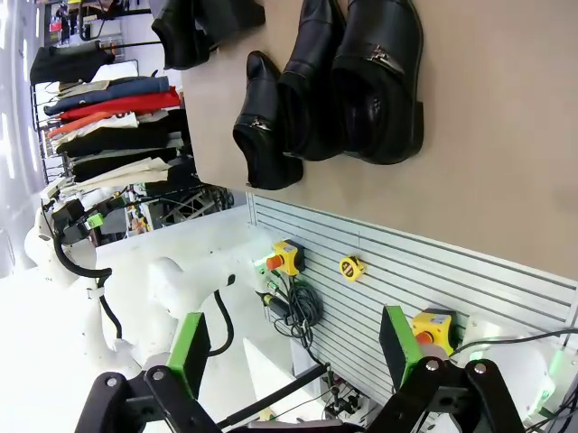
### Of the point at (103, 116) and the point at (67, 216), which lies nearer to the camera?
The point at (67, 216).

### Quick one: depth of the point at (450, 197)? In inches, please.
14.8 inches.

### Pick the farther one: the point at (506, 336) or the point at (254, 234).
The point at (254, 234).

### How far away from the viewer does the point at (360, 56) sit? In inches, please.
12.6 inches.

